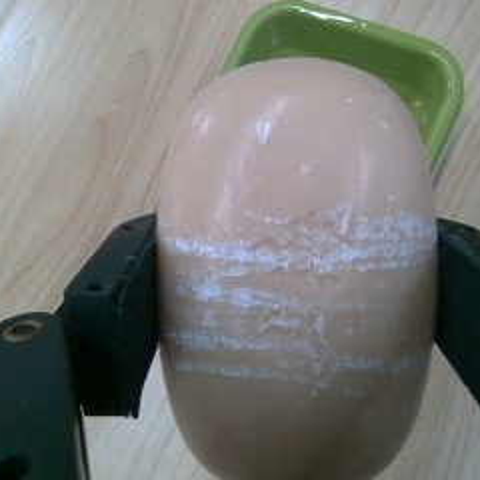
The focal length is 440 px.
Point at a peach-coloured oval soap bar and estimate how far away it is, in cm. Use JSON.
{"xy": [297, 225], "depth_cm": 7.0}
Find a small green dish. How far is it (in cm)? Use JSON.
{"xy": [293, 29], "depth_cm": 18.9}
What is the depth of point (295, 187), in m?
0.07
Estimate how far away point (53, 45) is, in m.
0.23
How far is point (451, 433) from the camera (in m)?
0.17
